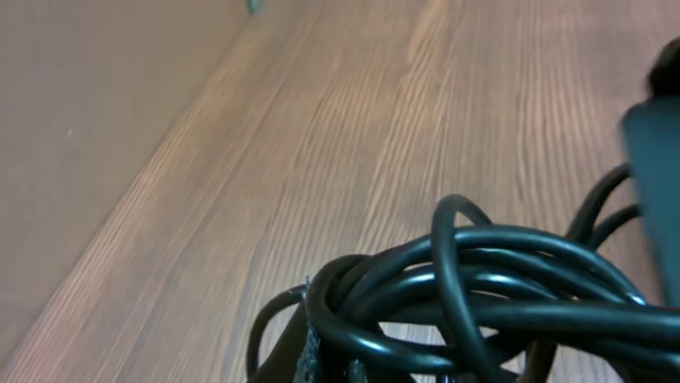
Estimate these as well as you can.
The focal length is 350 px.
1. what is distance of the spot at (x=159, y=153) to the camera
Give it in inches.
21.9
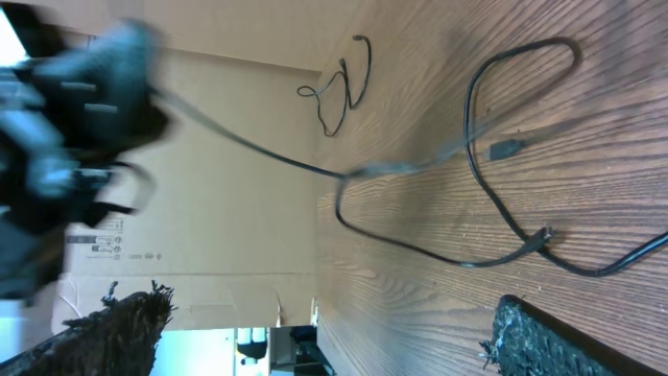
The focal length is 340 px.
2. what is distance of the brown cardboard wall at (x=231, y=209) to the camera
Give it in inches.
37.3
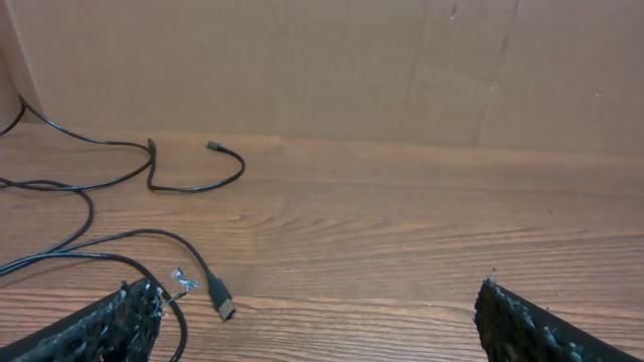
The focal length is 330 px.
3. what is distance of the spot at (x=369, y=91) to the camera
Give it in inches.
22.9
